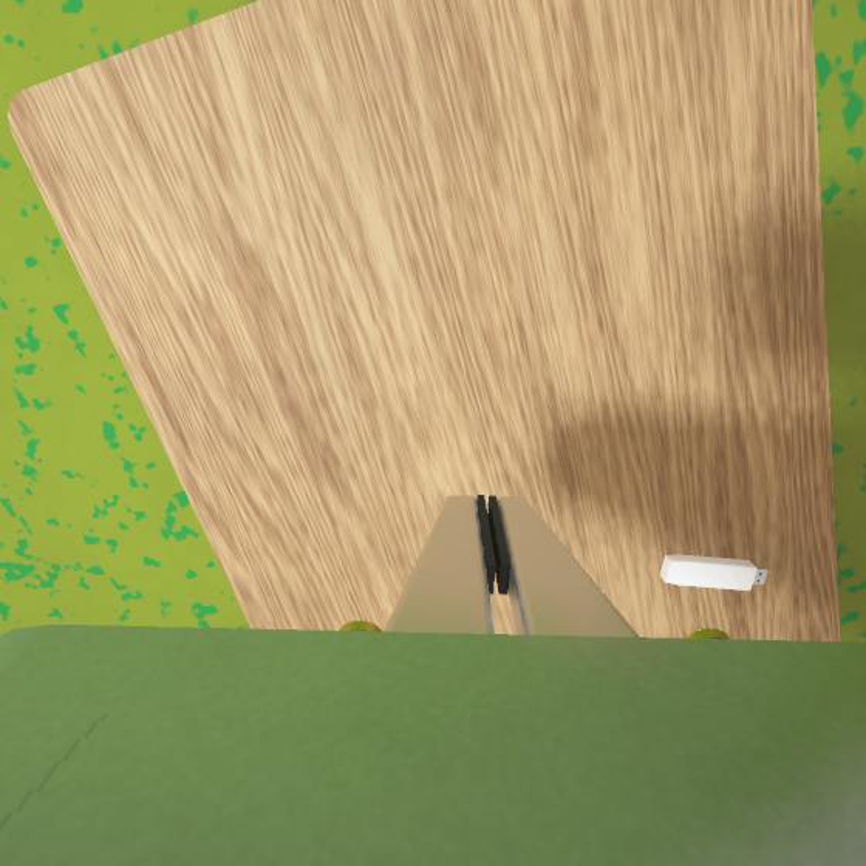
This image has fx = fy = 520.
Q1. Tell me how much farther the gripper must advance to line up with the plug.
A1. 4.5 inches forward.

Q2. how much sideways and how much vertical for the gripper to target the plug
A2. Go 4.6 inches right and 3.9 inches down.

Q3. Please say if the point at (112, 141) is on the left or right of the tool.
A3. I'd say left.

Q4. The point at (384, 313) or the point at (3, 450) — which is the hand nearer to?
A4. The point at (384, 313) sits closer.

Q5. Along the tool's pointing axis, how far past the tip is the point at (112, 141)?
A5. 5.2 inches or so.

